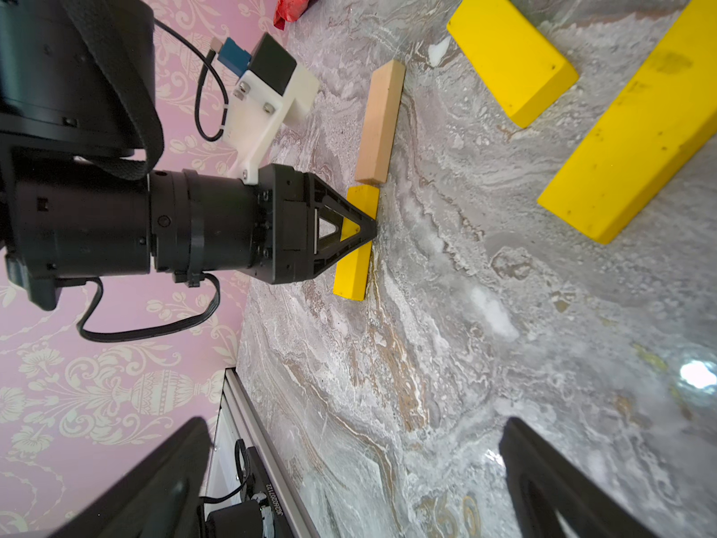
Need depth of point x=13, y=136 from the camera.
about 0.118 meters
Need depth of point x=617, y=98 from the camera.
about 0.119 meters
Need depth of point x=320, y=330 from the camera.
about 0.316 meters
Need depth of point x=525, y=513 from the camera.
about 0.085 meters
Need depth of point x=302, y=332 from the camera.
about 0.349 meters
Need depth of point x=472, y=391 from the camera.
about 0.172 meters
